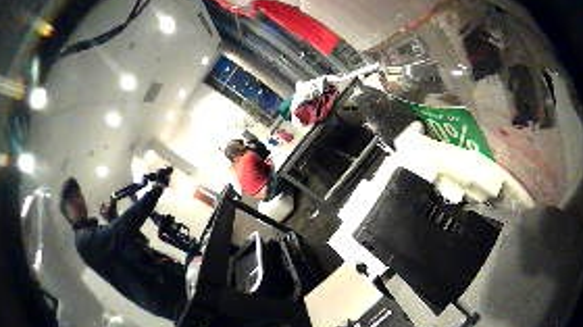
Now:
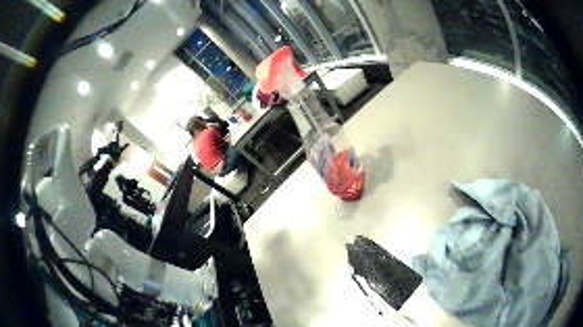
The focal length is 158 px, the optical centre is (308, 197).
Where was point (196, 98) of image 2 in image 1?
[233, 123]
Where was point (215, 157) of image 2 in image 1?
[258, 181]
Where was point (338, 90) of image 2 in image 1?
[384, 92]
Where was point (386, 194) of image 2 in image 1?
out of view
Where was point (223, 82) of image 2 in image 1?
[257, 104]
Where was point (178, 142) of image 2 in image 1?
[221, 166]
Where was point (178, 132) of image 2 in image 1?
[220, 156]
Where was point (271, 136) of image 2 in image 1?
[316, 155]
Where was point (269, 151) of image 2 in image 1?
[315, 171]
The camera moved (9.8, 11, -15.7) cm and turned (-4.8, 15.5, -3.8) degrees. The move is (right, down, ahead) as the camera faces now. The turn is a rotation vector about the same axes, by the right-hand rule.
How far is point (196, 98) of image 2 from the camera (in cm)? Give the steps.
In image 1: (233, 123)
Lens distortion: too large to triangulate
Estimated depth ~ 427.3 cm
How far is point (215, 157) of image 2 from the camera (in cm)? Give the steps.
In image 1: (258, 181)
Lens distortion: too large to triangulate
Estimated depth ~ 170.0 cm
